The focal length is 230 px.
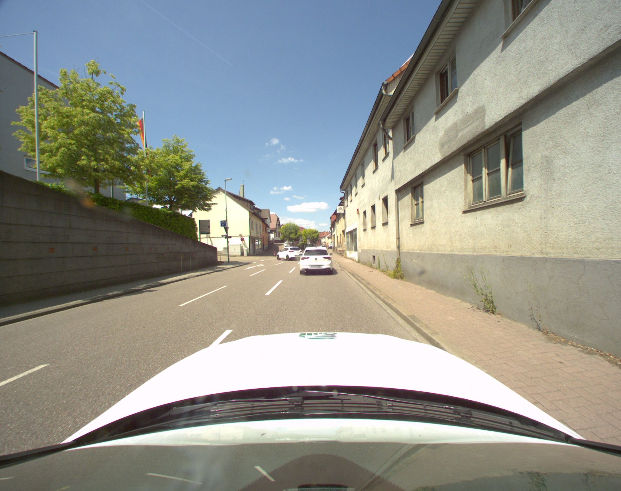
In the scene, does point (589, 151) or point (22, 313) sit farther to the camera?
point (22, 313)

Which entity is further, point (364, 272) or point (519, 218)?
point (364, 272)

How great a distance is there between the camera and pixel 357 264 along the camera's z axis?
15.3m

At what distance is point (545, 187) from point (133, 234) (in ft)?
47.8

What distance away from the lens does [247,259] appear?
2966 cm

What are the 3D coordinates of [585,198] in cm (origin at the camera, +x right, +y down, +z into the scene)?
(326, -54, 279)

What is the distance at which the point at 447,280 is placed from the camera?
18.7ft

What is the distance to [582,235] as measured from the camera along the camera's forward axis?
9.30 ft

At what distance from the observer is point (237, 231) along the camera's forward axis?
36344 millimetres

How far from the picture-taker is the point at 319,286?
844 centimetres

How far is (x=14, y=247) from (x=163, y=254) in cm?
662

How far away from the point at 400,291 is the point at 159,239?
519 inches

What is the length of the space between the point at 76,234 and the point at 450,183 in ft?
41.3

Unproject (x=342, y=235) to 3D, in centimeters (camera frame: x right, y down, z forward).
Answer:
(338, -101, 2788)

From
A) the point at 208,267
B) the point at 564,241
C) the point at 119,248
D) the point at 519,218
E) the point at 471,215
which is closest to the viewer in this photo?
the point at 564,241

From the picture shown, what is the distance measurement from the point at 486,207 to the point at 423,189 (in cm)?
260

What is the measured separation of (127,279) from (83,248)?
2.47m

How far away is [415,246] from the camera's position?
739 centimetres

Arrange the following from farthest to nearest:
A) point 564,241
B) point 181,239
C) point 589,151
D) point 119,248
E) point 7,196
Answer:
1. point 181,239
2. point 119,248
3. point 7,196
4. point 564,241
5. point 589,151

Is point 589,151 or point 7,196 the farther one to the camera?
point 7,196

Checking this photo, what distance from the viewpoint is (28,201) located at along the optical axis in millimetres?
7287

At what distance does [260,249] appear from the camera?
154 ft

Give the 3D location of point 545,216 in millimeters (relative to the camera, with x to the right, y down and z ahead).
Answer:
(3262, -382, 3289)
